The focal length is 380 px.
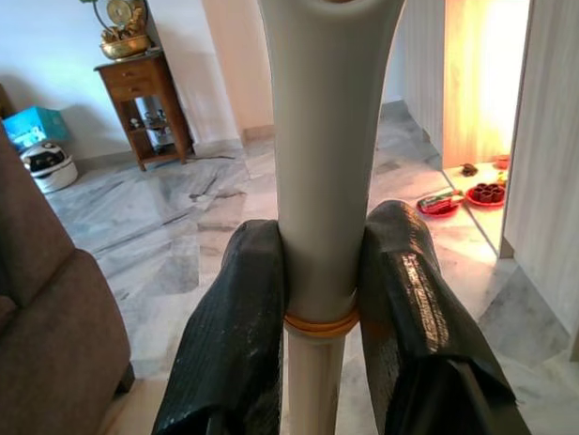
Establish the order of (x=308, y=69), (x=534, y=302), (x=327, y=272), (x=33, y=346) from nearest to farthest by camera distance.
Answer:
(x=308, y=69)
(x=327, y=272)
(x=33, y=346)
(x=534, y=302)

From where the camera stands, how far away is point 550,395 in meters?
0.829

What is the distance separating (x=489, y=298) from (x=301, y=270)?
115.8cm

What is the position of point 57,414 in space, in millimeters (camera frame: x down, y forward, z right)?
(408, 797, -480)

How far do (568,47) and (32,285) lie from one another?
1.180m

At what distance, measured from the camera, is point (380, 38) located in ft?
0.208

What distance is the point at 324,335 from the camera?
9.9cm

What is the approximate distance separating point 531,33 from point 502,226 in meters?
0.542

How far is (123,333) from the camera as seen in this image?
1006 millimetres

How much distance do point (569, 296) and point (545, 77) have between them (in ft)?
1.601

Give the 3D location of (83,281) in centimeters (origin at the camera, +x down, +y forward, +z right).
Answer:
(14.4, 86.7, -46.7)

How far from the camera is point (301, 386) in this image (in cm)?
11.9

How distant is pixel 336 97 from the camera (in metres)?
0.066

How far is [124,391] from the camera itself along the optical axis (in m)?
1.054

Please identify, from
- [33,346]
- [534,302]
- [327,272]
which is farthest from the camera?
[534,302]

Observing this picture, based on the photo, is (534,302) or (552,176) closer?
(552,176)

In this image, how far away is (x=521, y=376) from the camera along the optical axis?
87.3 cm

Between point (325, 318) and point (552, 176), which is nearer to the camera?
point (325, 318)

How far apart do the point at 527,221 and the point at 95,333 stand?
1.111 metres

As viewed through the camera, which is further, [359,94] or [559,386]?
[559,386]

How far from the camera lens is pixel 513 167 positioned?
1.045m

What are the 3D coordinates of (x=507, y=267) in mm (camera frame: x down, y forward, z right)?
(152, 1165, 665)

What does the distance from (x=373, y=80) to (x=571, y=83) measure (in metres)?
0.901
